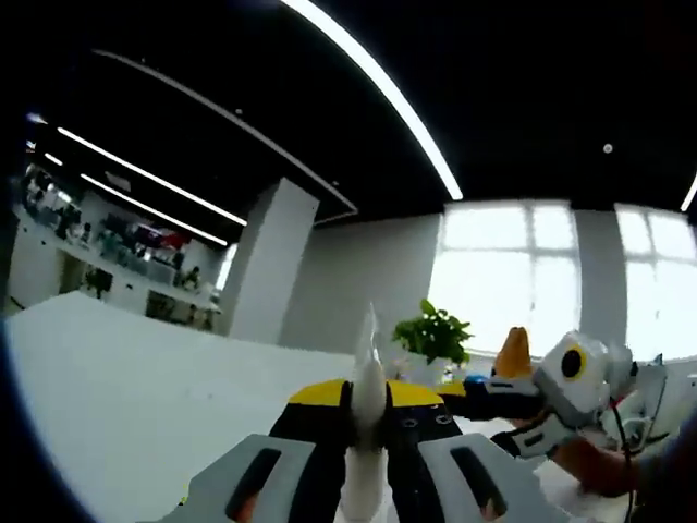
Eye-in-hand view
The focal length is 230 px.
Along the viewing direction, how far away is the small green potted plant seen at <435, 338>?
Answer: around 0.91 metres
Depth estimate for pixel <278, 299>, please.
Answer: around 2.69 metres
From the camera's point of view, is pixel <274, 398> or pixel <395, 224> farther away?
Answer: pixel <395, 224>
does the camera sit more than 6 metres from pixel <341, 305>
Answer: nope
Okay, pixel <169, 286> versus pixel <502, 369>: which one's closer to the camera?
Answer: pixel <502, 369>
